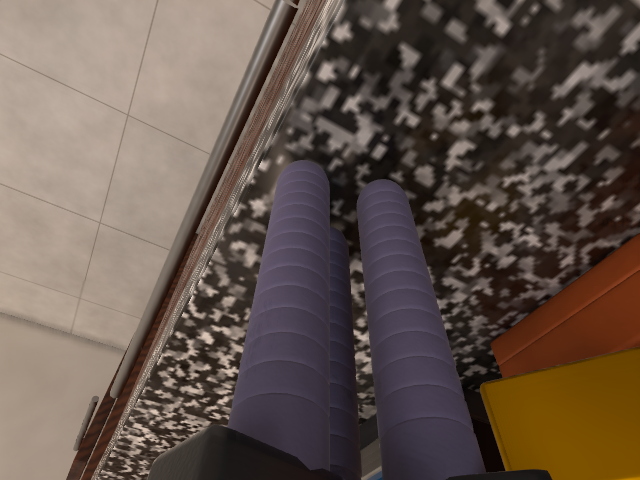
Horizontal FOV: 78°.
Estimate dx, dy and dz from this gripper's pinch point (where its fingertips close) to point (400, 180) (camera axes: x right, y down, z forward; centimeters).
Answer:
(2.3, -0.8, 0.1)

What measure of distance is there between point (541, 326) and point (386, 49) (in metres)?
0.14

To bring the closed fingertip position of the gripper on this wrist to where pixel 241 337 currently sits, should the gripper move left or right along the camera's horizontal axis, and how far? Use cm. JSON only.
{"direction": "left", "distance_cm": 4.5}

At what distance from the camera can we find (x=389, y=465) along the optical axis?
64 mm

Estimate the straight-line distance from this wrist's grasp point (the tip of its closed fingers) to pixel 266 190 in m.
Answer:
0.03

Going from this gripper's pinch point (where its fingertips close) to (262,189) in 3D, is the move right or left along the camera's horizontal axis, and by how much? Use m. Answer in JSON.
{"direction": "left", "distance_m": 0.027}

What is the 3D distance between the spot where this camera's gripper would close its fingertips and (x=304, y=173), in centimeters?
2.6

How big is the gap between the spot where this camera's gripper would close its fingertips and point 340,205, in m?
0.008

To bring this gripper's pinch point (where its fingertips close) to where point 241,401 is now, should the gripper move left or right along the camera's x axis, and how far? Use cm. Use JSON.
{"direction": "left", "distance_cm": 1.9}

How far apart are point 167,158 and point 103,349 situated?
1015 millimetres

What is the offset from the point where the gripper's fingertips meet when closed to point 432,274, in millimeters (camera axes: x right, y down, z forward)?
(42, 29, 29)

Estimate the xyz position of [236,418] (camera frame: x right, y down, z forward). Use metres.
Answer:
(-0.013, 0.028, 0.062)

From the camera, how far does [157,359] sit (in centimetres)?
21.3

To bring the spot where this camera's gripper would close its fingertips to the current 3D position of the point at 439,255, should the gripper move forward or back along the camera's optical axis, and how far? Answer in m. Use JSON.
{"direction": "forward", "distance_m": 0.022}

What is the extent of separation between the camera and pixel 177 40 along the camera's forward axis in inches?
37.89

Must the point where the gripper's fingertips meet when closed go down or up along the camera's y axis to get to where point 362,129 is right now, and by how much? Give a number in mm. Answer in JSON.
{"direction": "up", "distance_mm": 23}

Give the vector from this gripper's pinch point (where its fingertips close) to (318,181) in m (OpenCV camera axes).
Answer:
(-0.006, -0.003, -0.024)

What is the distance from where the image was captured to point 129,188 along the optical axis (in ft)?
4.02

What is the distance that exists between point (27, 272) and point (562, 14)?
70.14 inches

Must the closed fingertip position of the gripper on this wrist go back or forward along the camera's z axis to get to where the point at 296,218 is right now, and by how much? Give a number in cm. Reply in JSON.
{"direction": "back", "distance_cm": 4.1}
